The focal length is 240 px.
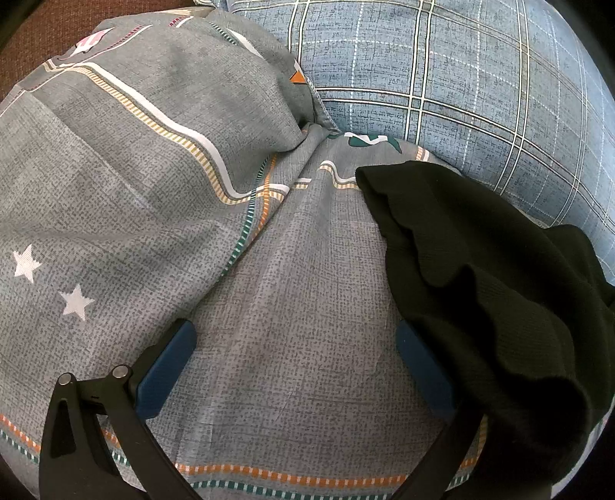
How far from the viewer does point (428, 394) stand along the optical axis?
0.216 ft

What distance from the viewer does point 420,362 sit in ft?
0.250

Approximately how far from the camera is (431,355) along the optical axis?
71 millimetres

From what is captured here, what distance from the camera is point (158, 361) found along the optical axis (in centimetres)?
6.8

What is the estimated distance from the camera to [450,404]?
0.051m

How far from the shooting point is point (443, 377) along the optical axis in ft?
0.196

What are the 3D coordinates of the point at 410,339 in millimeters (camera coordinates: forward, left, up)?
(87, -48, -37)

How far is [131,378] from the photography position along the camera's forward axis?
5.6 centimetres

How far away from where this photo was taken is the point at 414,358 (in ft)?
0.266

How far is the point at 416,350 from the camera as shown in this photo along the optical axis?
0.265 feet
